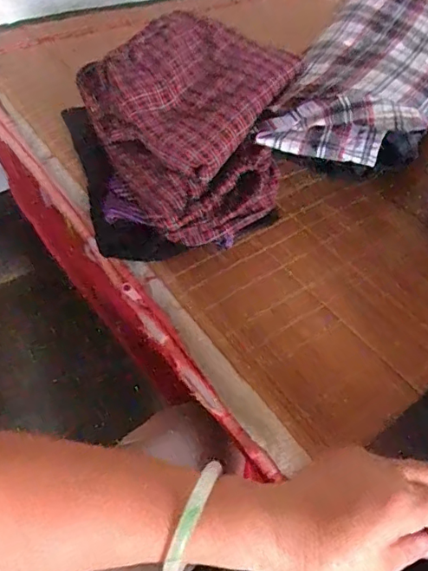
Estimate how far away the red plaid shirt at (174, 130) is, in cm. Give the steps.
Edges: (188, 11), (188, 247)
Actual span ~ 26.7 cm
Apparent span = 247 - 11 = 236 px
Focal length ~ 510 px
Distance from the camera = focal length * actual span / apparent span = 510 * 26.7 / 236 = 57.7 cm
